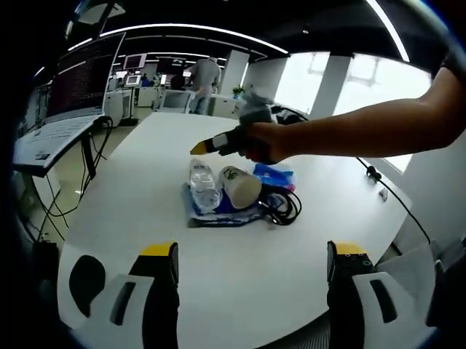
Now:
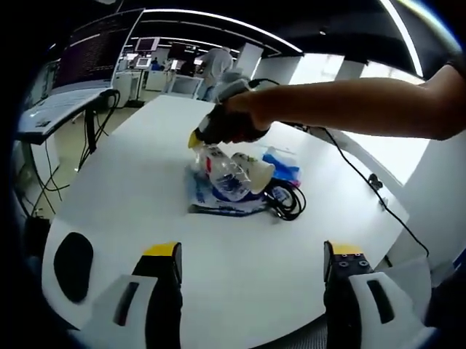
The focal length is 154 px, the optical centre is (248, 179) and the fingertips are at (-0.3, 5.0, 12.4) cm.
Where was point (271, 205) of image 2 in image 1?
[267, 212]
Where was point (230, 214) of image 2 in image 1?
[228, 225]
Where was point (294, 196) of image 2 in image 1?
[289, 201]
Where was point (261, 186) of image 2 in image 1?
[254, 196]
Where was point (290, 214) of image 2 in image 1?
[286, 218]
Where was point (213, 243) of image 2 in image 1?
[213, 253]
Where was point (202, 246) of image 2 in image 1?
[202, 257]
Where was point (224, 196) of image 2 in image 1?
[221, 208]
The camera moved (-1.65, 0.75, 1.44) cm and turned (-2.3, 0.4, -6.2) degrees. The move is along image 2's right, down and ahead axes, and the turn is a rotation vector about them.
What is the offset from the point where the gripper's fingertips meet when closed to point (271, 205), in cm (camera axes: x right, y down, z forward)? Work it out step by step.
Match in image 1: (267, 212)
Lens distortion: small
With the camera's turn undone = (267, 212) rotated by (2.3, -0.4, 6.2) degrees = (262, 207)
Disparity in x = 262 - 271 = -9 px, too small to triangulate
Estimated depth ~ 31.1 cm
Right of the camera ~ 4.9 cm
Down from the camera ~ 5.4 cm
From the fingertips = (right, down, depth) - fingertips = (4.9, 5.4, 31.1) - (-0.3, 5.0, 12.4) = (5.2, 0.4, 18.7) cm
Between the fingers? no
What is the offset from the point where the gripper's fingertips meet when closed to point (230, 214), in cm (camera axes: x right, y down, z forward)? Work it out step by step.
Match in image 1: (228, 225)
Lens distortion: small
With the camera's turn undone = (228, 225) rotated by (2.3, -0.4, 6.2) degrees = (223, 216)
Disparity in x = 223 - 230 = -7 px, too small to triangulate
Estimated depth ~ 27.0 cm
Right of the camera ~ -3.2 cm
Down from the camera ~ 6.4 cm
From the fingertips = (right, down, depth) - fingertips = (-3.2, 6.4, 27.0) - (-0.3, 5.0, 12.4) = (-2.9, 1.4, 14.6) cm
Between the fingers? no
